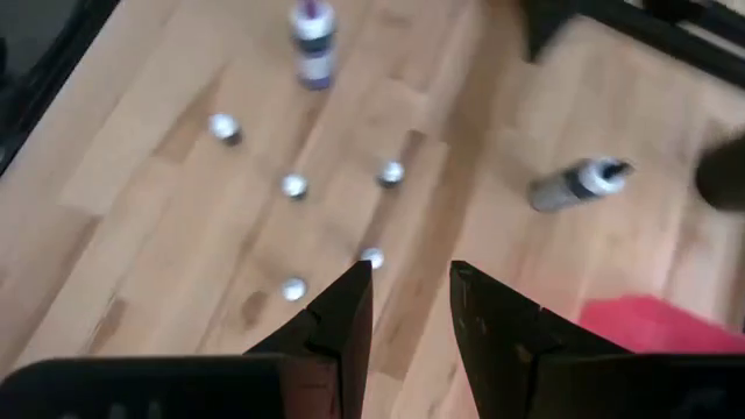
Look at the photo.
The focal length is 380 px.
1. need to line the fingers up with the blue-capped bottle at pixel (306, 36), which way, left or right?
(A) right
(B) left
(B)
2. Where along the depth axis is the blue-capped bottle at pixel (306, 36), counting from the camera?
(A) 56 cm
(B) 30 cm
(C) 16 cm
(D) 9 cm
(B)
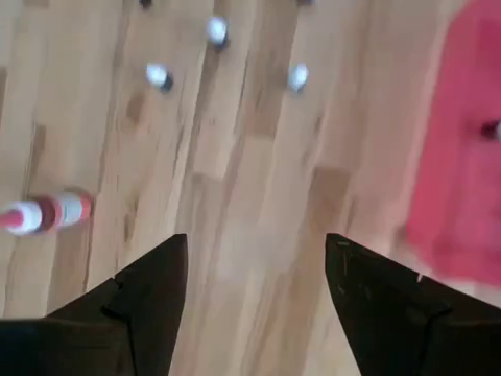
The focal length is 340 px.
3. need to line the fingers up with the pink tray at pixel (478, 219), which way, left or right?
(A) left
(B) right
(B)
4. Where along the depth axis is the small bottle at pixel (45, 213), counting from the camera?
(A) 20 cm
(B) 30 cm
(B)
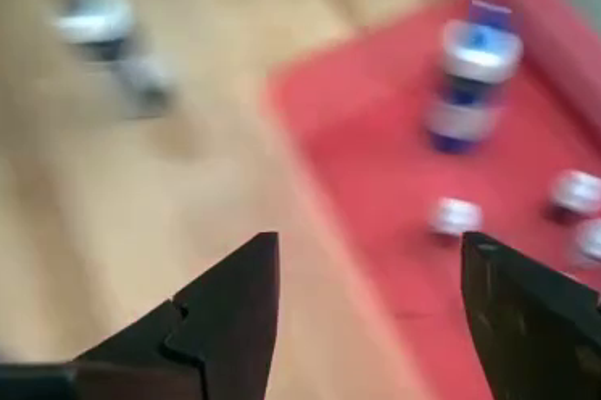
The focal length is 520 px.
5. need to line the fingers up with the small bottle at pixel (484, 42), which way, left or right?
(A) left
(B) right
(B)
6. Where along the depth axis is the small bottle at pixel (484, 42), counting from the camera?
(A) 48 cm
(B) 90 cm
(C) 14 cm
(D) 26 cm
(D)
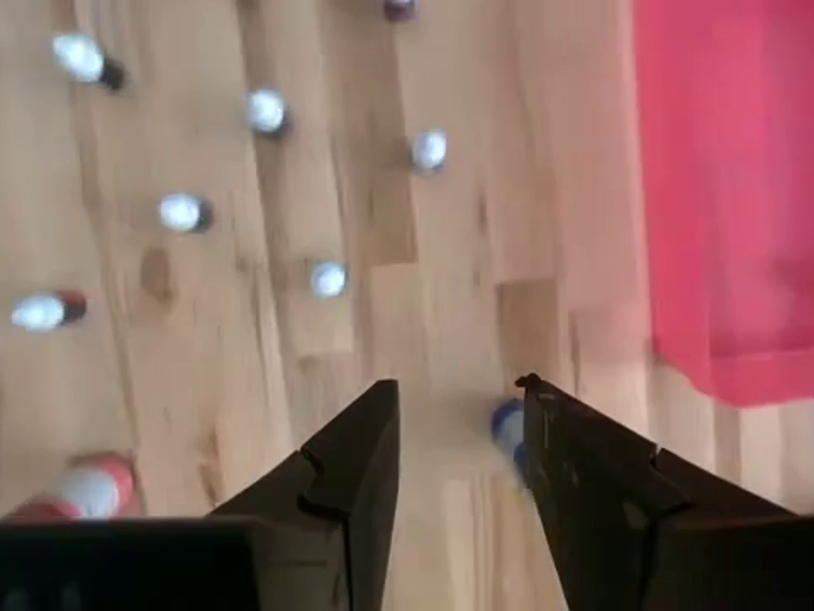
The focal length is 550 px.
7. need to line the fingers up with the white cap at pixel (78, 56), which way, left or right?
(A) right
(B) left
(B)
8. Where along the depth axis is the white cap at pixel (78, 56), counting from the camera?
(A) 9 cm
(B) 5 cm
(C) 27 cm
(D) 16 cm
(C)
